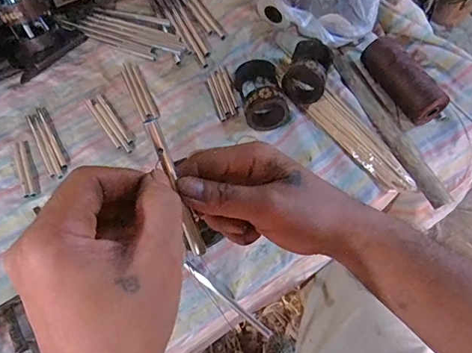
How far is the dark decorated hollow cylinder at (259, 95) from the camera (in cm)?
67.8
